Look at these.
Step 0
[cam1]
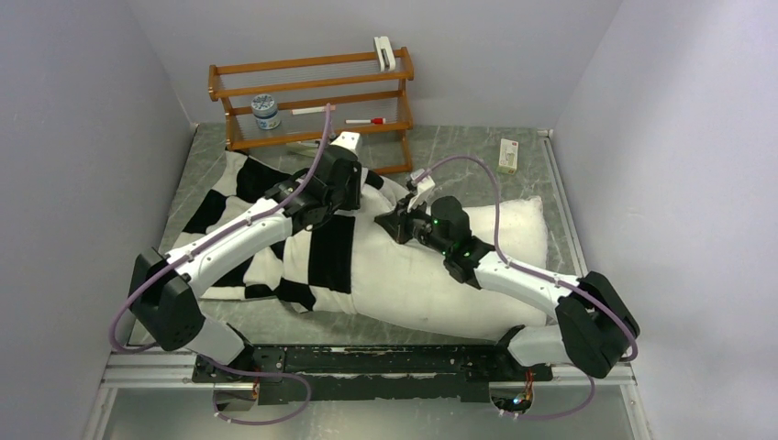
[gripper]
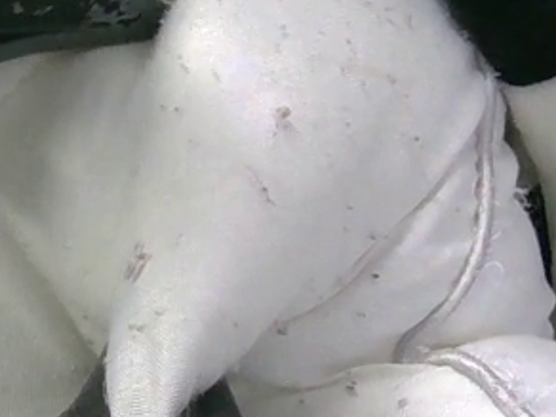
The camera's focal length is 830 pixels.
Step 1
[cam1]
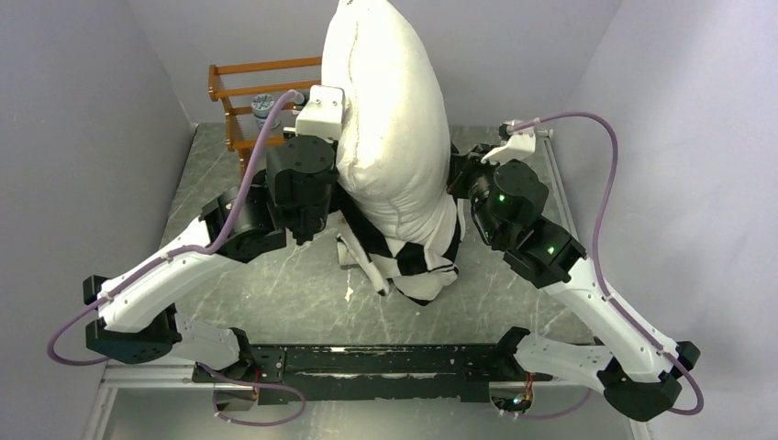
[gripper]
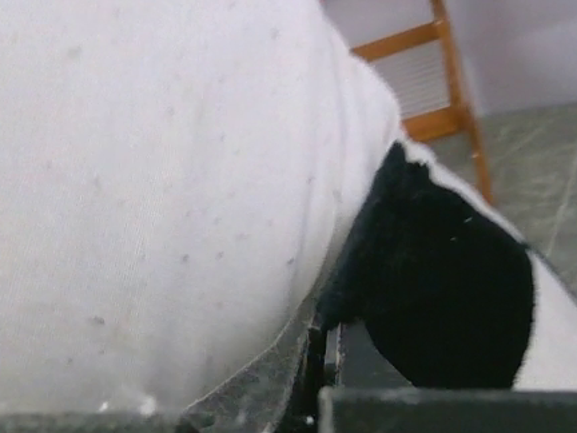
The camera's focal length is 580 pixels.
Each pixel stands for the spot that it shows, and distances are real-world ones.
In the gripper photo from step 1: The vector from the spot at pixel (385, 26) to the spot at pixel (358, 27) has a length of 2.8 cm.
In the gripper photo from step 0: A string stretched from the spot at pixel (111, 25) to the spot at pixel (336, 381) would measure 7.4 cm.
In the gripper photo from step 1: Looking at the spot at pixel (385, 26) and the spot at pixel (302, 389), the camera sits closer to the spot at pixel (302, 389).
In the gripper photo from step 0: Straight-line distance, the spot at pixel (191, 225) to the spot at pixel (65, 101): 4.1 cm.
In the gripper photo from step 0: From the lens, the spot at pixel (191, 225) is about 12.4 cm away.
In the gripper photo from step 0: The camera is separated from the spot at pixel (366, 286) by 14.7 cm.
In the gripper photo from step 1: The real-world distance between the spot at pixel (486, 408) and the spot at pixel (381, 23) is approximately 61.7 cm.
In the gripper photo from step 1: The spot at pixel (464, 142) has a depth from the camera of 67.3 cm.
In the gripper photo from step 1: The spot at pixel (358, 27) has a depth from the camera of 61.3 cm.
